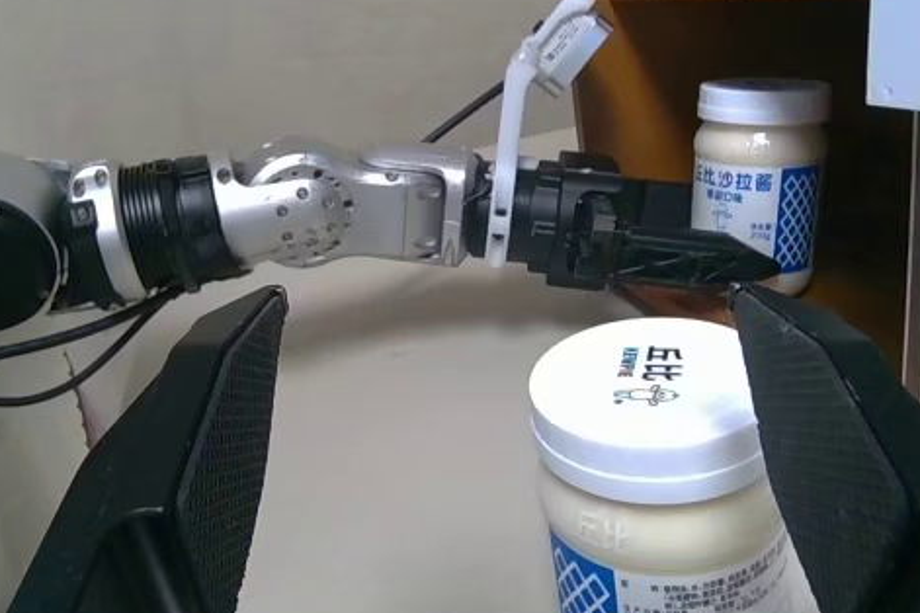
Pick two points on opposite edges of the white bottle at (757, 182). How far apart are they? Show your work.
True size ≈ 4.8 cm
Endpoints: (696, 175), (818, 189)
Size in pixels = √((818 − 696)² + (189 − 175)²) = 123 px
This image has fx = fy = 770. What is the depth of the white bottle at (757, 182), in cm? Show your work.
Distance from the camera = focal length × true size / size in pixels = 770 × 4.8 / 123 = 30.0 cm
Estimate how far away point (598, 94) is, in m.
0.359
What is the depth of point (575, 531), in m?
0.167
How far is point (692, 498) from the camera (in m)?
0.150
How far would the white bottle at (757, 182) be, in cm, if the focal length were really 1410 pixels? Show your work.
Distance from the camera = focal length × true size / size in pixels = 1410 × 4.8 / 123 = 55.0 cm
